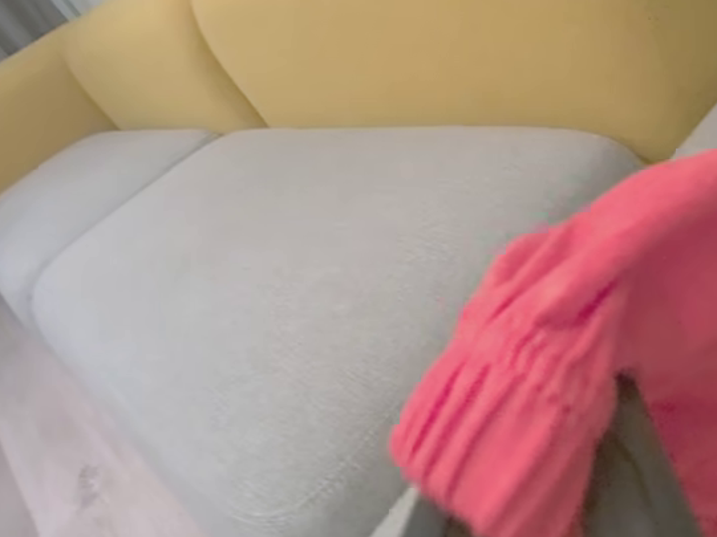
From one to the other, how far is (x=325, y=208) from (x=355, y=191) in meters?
0.04

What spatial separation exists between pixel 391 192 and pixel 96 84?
186.8cm

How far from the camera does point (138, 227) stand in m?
1.25

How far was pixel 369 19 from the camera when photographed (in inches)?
38.45

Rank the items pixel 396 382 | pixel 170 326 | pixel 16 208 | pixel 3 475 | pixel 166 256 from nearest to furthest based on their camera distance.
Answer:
pixel 396 382 → pixel 170 326 → pixel 166 256 → pixel 3 475 → pixel 16 208

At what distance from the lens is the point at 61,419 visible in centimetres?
174.6

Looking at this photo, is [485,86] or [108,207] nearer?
[485,86]

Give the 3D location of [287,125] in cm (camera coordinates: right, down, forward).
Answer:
(-14.4, -31.1, 148.9)

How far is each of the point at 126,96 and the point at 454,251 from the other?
181.1cm

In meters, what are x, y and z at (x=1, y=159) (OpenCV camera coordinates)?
(-1.158, -0.370, 2.545)

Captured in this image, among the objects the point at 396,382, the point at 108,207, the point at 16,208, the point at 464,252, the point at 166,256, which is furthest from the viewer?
the point at 16,208

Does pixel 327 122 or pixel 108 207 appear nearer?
pixel 327 122

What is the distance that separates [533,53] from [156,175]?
101.2cm

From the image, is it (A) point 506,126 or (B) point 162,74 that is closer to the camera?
(A) point 506,126

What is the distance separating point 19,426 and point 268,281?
4.382ft

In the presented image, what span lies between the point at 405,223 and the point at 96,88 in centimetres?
200.6

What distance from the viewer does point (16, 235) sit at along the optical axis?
1.80 metres

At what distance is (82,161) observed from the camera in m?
2.11

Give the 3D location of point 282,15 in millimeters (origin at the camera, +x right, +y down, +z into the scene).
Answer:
(-125, -437, 1178)

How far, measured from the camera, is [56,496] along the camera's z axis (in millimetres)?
1491

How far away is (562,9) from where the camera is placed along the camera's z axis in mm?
675

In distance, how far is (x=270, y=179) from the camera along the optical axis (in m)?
1.09

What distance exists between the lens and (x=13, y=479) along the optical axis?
165.9cm
